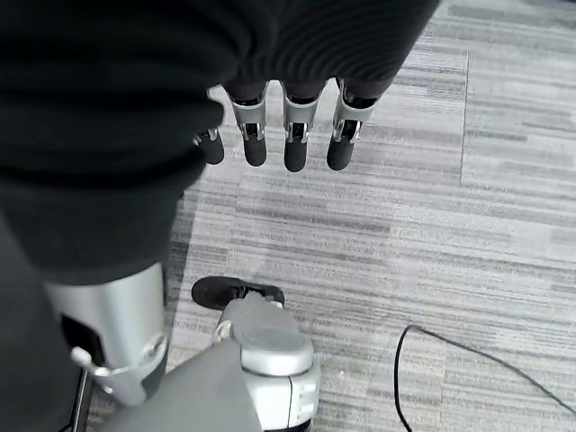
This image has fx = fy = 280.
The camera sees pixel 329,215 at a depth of 60cm.
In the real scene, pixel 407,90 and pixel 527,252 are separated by 42cm, point to point.
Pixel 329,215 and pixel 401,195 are 16cm apart.
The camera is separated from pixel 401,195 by 60cm.
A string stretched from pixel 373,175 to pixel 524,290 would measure 37cm.
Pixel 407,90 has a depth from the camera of 63cm.
